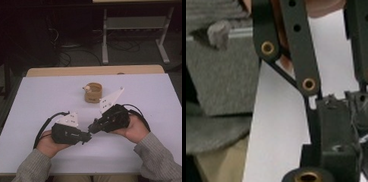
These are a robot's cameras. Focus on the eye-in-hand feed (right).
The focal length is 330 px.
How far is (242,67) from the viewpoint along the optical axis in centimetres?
131.6

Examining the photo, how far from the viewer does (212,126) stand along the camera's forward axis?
431mm

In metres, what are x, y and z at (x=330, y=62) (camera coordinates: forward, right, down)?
(0.307, 0.051, -0.026)

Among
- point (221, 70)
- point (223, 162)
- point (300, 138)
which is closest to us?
point (300, 138)

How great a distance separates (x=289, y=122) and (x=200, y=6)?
0.385 ft

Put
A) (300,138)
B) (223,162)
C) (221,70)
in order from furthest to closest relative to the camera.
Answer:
(221,70) > (223,162) > (300,138)

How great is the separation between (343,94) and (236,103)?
3.139ft

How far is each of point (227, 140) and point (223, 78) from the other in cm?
92.7

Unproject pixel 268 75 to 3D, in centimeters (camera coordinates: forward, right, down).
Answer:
(32.3, -0.7, -1.5)

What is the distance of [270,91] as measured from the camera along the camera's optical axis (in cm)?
31.0

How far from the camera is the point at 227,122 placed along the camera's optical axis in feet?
1.466

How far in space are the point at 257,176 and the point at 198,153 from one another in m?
0.140

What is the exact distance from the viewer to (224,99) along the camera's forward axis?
1.245 meters

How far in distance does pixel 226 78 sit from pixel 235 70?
0.045 m

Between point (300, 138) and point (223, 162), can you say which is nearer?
point (300, 138)

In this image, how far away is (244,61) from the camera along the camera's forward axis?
133.3cm

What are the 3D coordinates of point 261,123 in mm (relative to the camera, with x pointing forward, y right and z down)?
(291, -13, 29)

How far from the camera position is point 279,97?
0.304 m

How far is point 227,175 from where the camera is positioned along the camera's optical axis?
1.223 feet

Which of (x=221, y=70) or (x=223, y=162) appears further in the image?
(x=221, y=70)

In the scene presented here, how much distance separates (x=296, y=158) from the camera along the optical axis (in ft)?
0.857

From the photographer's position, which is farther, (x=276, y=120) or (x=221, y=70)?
(x=221, y=70)
